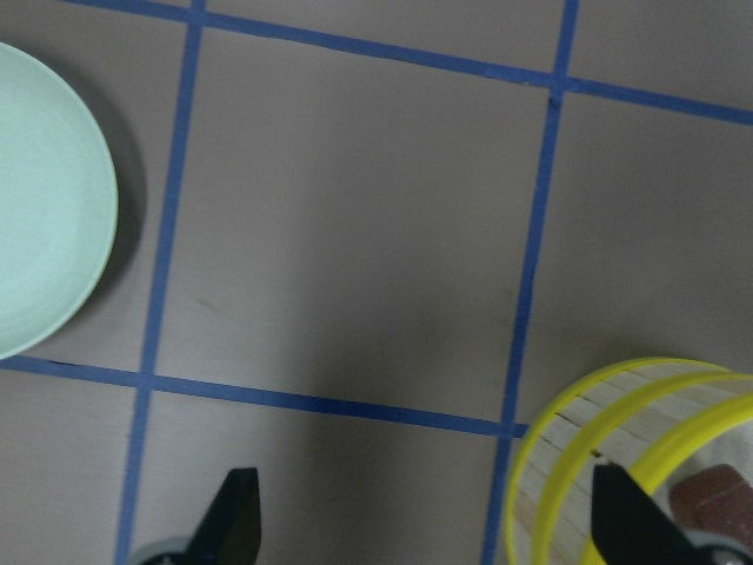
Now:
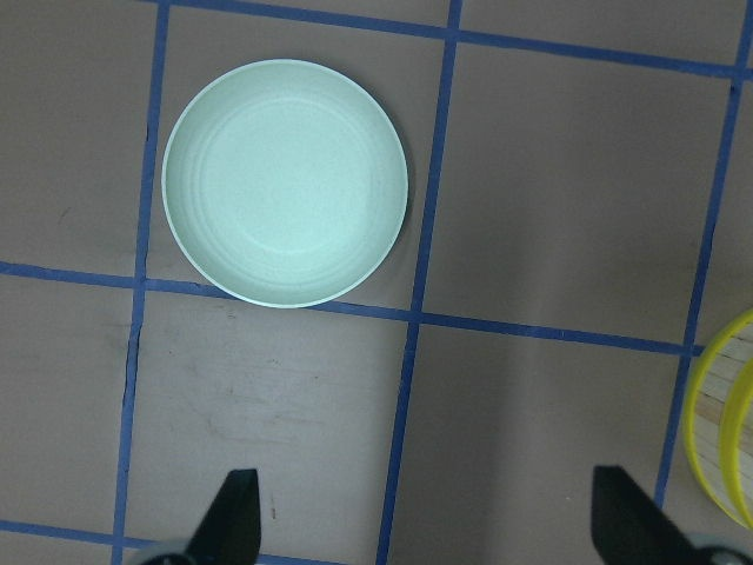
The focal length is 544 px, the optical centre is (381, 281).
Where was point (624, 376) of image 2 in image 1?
[425, 463]
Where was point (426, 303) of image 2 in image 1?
[161, 363]
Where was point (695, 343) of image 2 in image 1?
[516, 420]
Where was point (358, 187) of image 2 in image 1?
[67, 207]
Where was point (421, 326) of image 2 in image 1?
[154, 395]
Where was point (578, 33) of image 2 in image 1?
[359, 26]
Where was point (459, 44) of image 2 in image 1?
[205, 29]
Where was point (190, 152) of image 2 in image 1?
out of view
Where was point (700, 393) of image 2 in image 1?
[518, 490]
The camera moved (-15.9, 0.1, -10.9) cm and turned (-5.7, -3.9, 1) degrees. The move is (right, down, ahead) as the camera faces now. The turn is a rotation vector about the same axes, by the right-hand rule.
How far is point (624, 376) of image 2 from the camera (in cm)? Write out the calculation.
Match in image 1: (425, 463)
Lens distortion: small
Corrected for the turn = (425, 463) rotated by (5.7, 3.9, -1) degrees = (463, 405)
Parallax in x = 463 - 624 = -161 px
Pixels from centre = 463 - 381 = 82 px
Depth = (focal length * move right - pixels from centre * move ahead) / parallax = (544 * (-15.9) - 82 * (-10.9)) / (-161) = (-8649.6 - (-893.8)) / (-161) = -7755.8 / (-161) = 48.2 cm
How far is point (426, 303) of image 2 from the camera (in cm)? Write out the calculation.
Match in image 1: (161, 363)
Lens distortion: small
Corrected for the turn = (161, 363) rotated by (5.7, 3.9, -1) degrees = (206, 310)
Parallax in x = 206 - 426 = -220 px
Pixels from centre = 206 - 381 = -175 px
Depth = (focal length * move right - pixels from centre * move ahead) / parallax = (544 * (-15.9) - (-175) * (-10.9)) / (-220) = (-8649.6 - 1907.5) / (-220) = -10557.1 / (-220) = 48.0 cm
